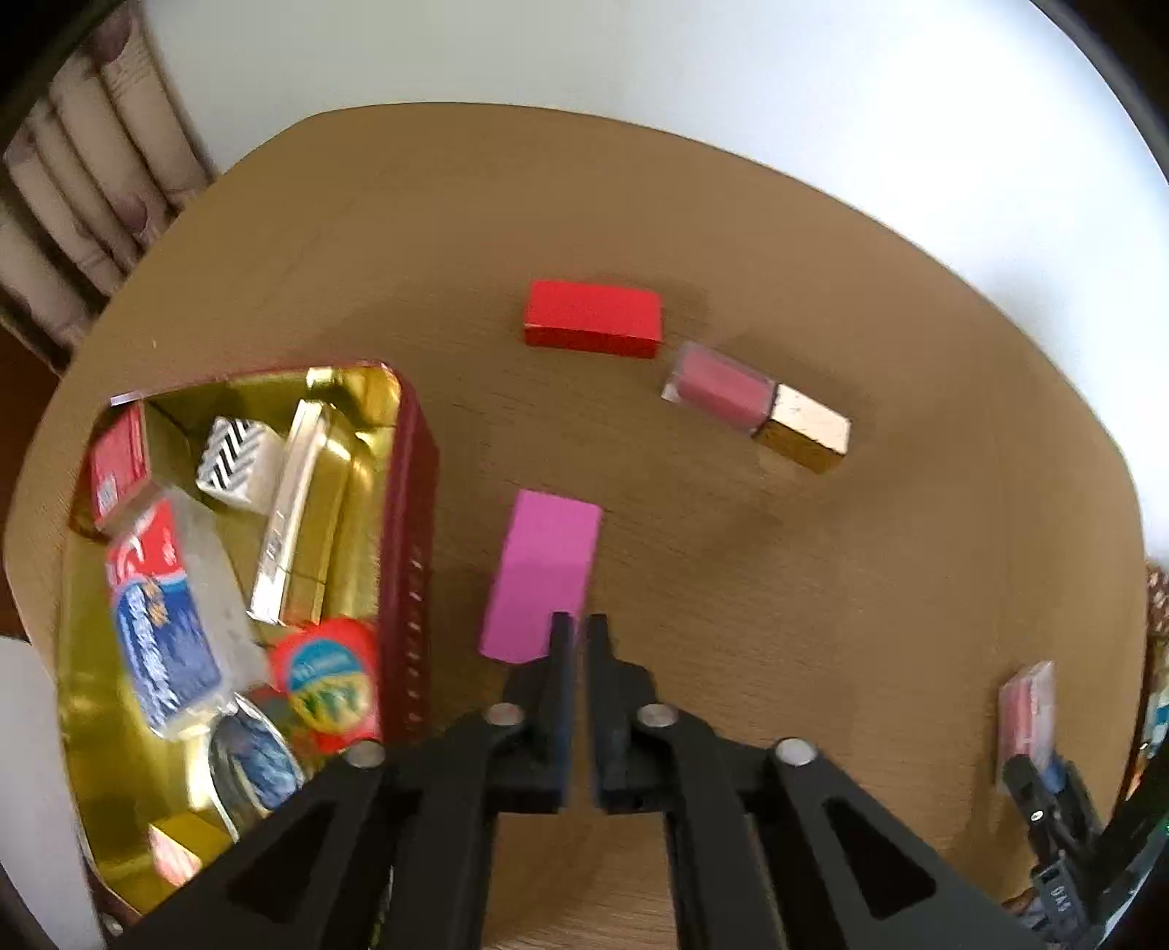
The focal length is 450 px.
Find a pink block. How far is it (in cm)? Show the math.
Location: (546, 562)
Endpoints: (498, 570), (585, 592)
Size in the image = sqrt((585 - 498)^2 + (592 - 570)^2) = 90 px
True size ≈ 3.1 cm
Depth = focal length * true size / size in the image = 450 * 3.1 / 90 = 15.5 cm
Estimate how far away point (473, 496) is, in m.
0.17
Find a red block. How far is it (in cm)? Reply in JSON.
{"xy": [594, 318], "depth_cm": 18.5}
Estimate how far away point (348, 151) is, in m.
0.26
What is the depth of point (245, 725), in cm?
9.8
